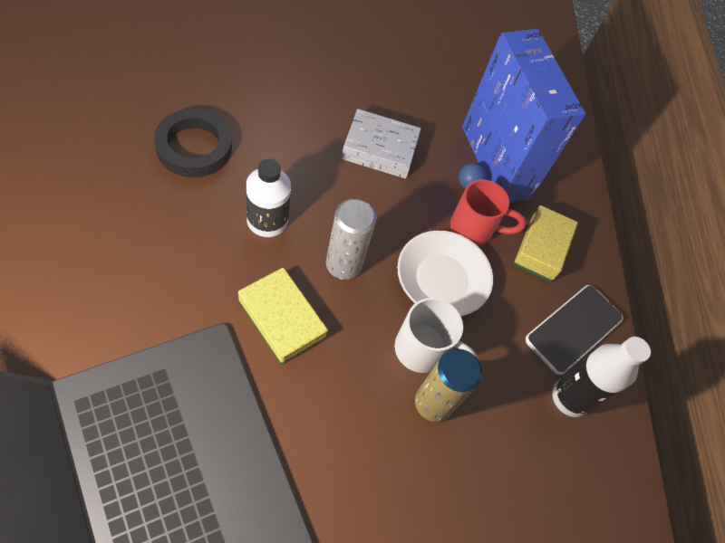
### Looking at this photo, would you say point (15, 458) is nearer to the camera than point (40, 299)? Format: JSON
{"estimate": true}

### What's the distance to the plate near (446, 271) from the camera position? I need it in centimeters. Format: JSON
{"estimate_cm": 98.0}

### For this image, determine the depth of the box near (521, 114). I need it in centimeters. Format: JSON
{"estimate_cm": 93.6}

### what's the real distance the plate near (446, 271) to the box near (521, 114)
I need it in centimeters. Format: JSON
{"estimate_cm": 24.5}

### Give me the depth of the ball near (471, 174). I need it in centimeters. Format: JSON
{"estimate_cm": 102.6}

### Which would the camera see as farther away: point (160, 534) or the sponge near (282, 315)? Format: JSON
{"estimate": "sponge near (282, 315)"}

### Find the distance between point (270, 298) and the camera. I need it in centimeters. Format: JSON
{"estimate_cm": 89.0}

